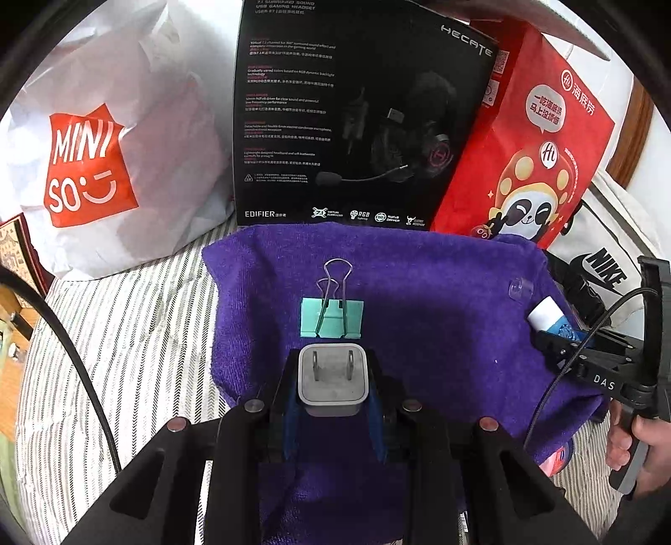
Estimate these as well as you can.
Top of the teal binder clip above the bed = 27 millimeters
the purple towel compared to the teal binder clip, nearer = The teal binder clip
